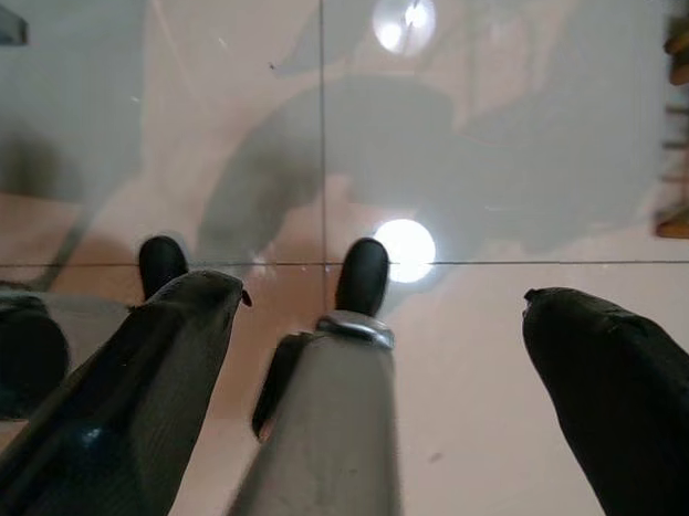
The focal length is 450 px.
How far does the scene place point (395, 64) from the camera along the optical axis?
0.596 m

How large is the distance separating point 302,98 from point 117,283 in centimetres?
38.9

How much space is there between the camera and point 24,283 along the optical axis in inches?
27.01

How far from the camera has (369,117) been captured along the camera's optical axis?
23.97 inches

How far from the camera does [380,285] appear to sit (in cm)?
63.6

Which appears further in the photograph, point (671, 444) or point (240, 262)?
point (240, 262)

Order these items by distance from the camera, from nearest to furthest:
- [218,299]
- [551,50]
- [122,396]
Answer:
[122,396] < [218,299] < [551,50]

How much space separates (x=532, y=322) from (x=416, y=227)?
1.779 feet

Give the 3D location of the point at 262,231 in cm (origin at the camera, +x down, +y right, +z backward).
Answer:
(-3.9, -11.8, -64.7)

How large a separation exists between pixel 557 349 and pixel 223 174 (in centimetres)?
59.7

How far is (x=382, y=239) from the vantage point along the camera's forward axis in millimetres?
641

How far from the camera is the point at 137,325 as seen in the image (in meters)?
0.071

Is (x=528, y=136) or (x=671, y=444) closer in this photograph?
(x=671, y=444)

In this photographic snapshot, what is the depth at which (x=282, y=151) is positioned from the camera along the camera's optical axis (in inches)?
24.47

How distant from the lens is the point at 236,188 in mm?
633

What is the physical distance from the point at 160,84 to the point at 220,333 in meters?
0.628

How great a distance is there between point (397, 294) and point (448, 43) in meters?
0.349

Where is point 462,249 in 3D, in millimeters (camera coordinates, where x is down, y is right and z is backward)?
(-13, 168, -635)

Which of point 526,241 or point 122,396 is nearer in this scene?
point 122,396

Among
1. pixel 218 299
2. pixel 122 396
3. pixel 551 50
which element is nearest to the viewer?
pixel 122 396

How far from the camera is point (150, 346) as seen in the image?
0.067 metres

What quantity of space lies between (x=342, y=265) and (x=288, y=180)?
0.472 feet

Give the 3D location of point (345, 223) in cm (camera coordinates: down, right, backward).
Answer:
(-4.9, 0.1, -63.8)
